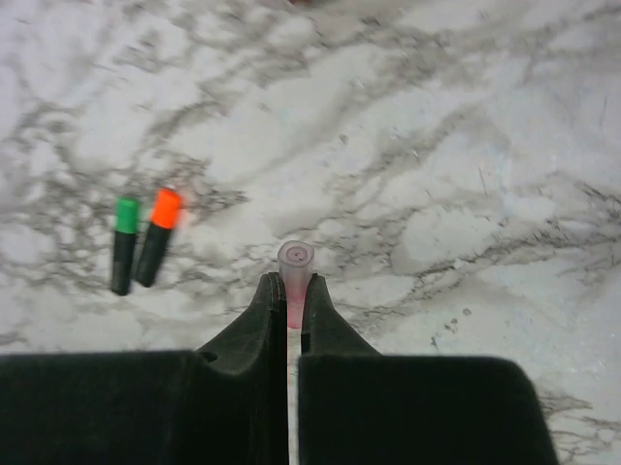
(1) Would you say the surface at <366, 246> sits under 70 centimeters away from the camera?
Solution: Yes.
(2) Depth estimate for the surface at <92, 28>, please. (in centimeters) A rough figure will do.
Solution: About 41 centimeters.
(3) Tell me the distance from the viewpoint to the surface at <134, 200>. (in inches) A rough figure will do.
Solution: About 16 inches.
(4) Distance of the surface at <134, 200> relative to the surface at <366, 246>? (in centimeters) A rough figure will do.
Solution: About 26 centimeters.
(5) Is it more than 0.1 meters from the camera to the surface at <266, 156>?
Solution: Yes.
